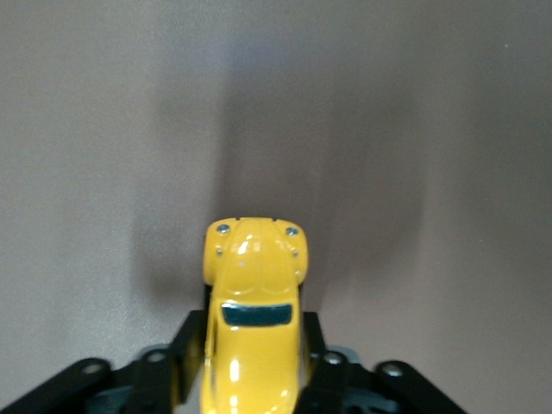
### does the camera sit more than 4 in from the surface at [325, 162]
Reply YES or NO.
YES

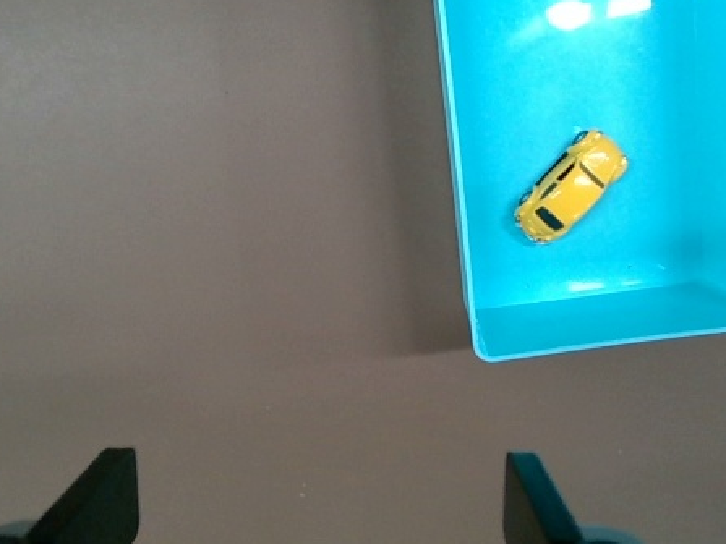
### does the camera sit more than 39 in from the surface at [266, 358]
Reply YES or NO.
NO

